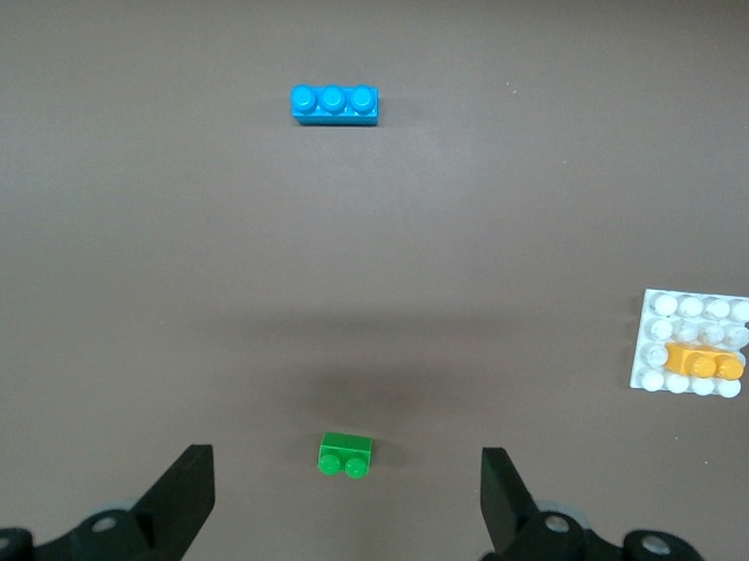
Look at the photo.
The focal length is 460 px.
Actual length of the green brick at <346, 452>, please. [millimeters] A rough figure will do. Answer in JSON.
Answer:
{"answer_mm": 61}
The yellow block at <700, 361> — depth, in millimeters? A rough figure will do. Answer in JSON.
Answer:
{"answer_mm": 527}
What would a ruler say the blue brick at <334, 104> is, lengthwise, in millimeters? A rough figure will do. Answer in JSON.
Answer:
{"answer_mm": 92}
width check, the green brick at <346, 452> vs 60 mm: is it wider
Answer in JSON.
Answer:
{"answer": false}
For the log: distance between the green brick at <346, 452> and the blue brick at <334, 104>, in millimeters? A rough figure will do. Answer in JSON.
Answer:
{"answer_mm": 404}
